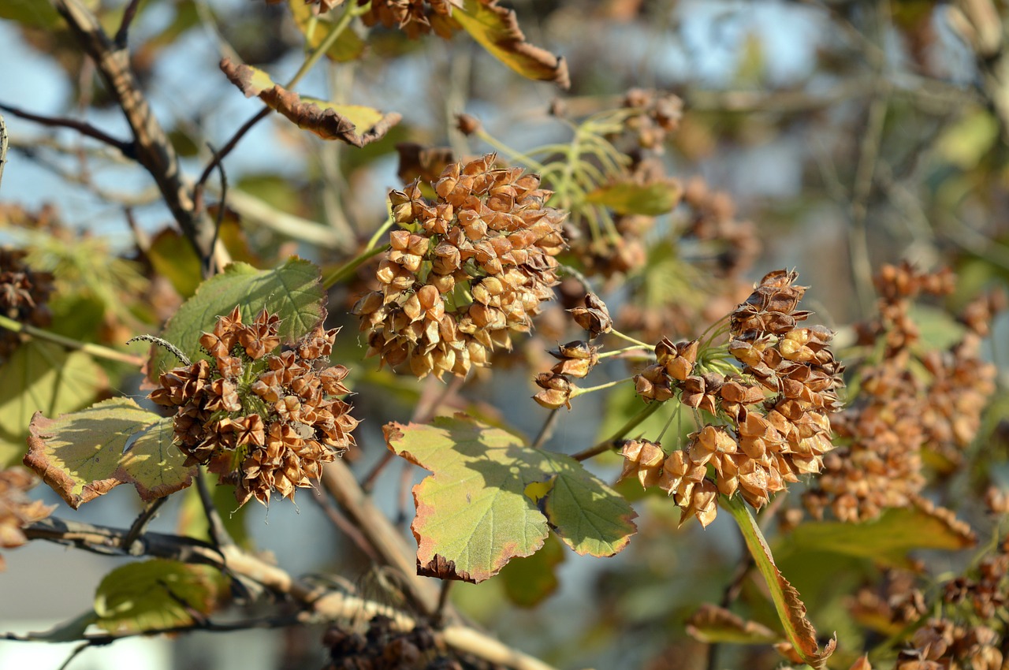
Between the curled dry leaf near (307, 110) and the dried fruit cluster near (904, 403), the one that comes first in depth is the curled dry leaf.
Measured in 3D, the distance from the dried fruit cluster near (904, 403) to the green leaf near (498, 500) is 11.5 centimeters.
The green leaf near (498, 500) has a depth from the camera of 22.7 centimeters.
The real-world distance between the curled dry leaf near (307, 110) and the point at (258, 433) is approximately 6.6 centimeters.
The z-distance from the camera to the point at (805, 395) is 21.8 centimeters.
